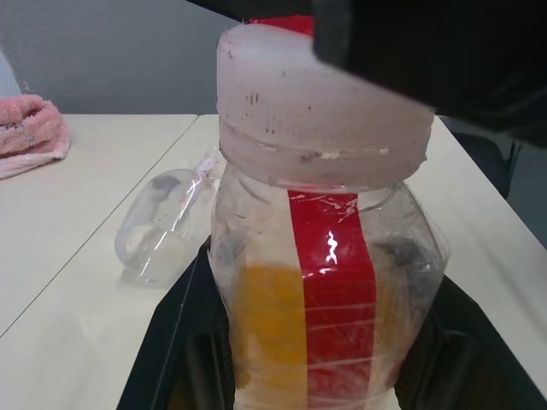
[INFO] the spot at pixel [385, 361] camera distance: 0.06m
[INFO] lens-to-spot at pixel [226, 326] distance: 0.06m
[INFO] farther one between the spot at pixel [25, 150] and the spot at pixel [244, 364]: the spot at pixel [25, 150]
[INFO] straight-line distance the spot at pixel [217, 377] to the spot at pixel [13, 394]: 0.21m
